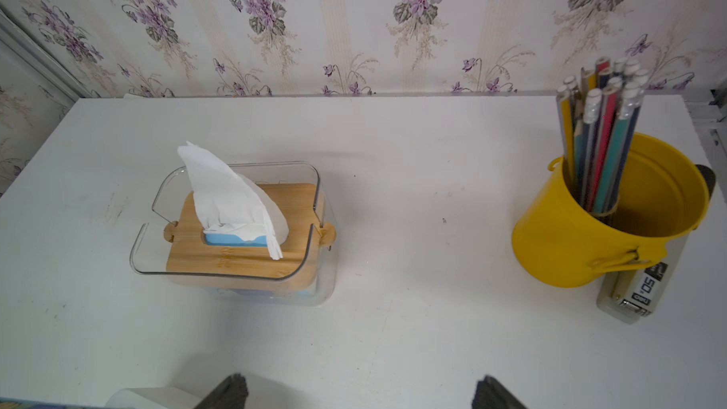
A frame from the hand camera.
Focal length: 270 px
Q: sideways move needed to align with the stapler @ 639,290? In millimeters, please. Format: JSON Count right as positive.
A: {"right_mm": 264}
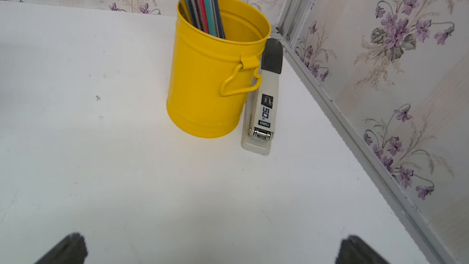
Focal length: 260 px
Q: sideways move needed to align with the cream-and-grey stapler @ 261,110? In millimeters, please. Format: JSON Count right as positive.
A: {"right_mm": 60}
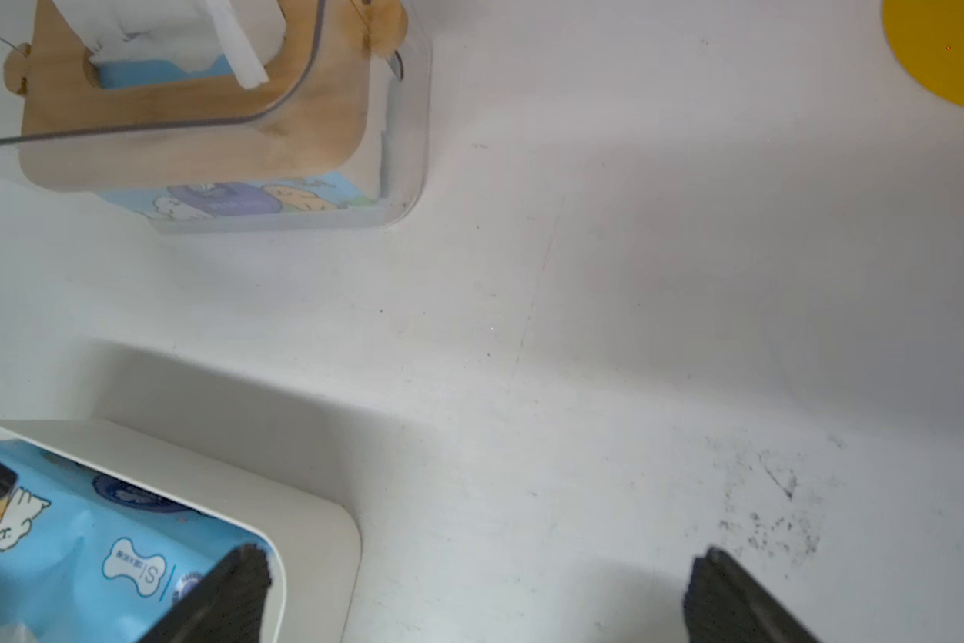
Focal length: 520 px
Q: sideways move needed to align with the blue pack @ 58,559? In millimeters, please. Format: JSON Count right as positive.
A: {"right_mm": -149}
